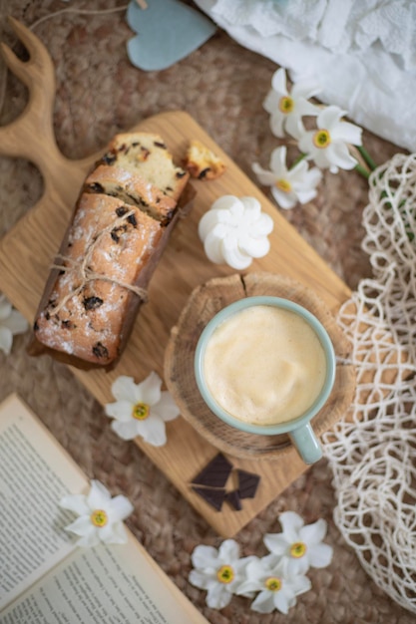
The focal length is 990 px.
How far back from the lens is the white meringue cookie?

68.1 cm

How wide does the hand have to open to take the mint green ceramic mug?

8.9 cm

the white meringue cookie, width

4.9 cm

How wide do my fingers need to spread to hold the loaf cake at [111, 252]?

6.4 cm

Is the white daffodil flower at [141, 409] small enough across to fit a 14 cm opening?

yes

